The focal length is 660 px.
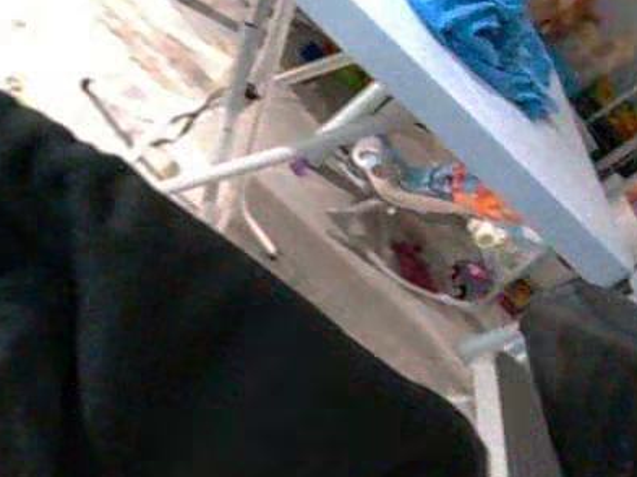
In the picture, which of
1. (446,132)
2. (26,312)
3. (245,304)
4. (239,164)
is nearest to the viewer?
(26,312)

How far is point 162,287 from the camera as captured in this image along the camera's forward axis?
0.291 feet

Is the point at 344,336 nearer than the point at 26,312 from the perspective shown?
No

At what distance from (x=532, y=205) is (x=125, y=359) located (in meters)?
0.665

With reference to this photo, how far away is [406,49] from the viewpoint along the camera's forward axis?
0.635 meters

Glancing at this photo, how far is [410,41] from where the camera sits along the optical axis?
67.6 cm

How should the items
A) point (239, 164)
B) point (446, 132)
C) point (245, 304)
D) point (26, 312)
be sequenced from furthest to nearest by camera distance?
point (239, 164), point (446, 132), point (245, 304), point (26, 312)

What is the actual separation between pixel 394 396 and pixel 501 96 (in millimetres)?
760

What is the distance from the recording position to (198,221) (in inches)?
3.84

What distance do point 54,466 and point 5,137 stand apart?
4.5 cm

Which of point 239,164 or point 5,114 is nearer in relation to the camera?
point 5,114

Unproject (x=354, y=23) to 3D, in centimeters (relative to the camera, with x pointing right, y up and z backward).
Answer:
(3.1, 19.9, -62.8)

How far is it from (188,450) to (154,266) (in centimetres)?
2.8

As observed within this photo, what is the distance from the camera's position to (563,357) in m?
0.090

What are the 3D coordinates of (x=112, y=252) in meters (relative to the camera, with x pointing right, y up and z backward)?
(-0.027, -0.002, -0.085)

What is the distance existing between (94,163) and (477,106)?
2.144ft

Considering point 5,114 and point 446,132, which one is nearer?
point 5,114

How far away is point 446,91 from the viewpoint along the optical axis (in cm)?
64.6

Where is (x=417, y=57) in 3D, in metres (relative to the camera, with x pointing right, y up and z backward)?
(0.092, 0.171, -0.648)

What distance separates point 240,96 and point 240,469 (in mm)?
836

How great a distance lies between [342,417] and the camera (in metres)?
0.100

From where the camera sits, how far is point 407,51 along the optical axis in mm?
636

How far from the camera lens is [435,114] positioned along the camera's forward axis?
0.660 metres
